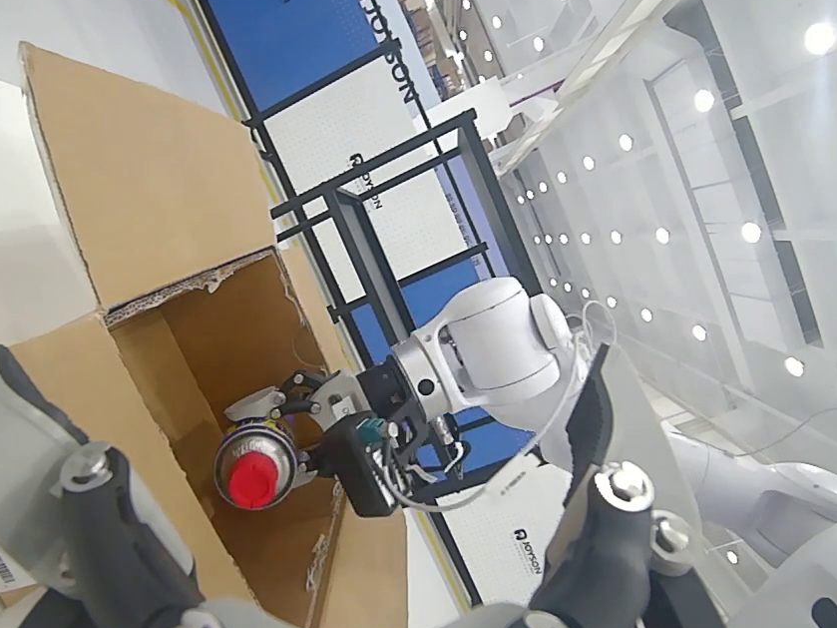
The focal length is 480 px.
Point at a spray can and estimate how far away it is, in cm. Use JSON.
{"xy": [254, 472], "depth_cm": 35.2}
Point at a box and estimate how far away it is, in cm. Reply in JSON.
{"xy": [206, 314], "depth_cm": 53.3}
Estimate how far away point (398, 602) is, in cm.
41.8
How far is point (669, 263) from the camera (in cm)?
551.3
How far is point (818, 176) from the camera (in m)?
3.744
